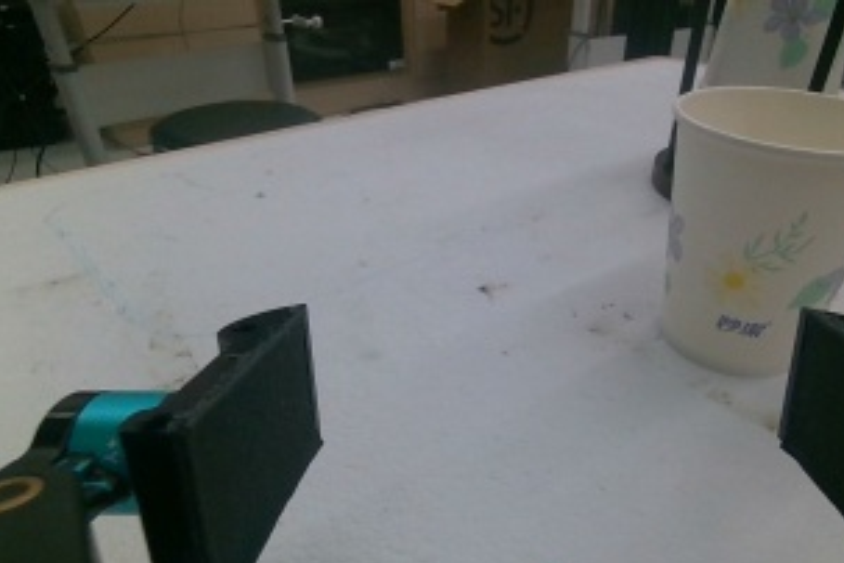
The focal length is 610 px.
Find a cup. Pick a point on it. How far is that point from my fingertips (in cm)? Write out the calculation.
Where the fingertips would meet: pixel (547, 374), depth ≈ 11.4 cm
Cup: pixel (792, 157), depth ≈ 16.3 cm
Ahead = object depth − fingertip depth = 16.3 − 11.4 = 4.9 cm
Right of the fingertips ≈ 7.0 cm
Down from the fingertips ≈ -5.5 cm
Distance = √(ahead² + right² + down²) = √(4.9² + 7.0² + (-5.5)²) = 10.2 cm
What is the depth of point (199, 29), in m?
1.630
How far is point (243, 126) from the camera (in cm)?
111.2
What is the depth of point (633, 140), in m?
0.425
